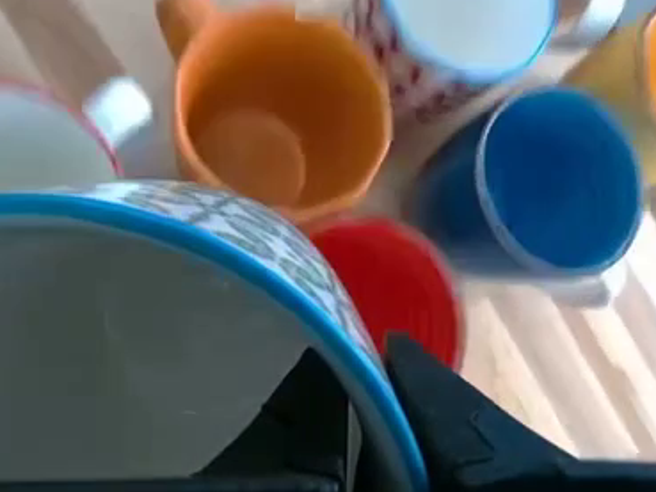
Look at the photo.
Camera-to-point at 376,111 range? No need to be exact. -> Roughly 24 cm from the viewpoint.
Could you check which is nearer to the camera, the point at 219,79 or the point at 534,375? -> The point at 219,79, by the look of it.
Do you think the point at 4,389 or the point at 507,318 is closer to the camera? -> The point at 4,389, by the look of it.
Range to the point at 368,292? No need to be exact. -> Around 25 cm.
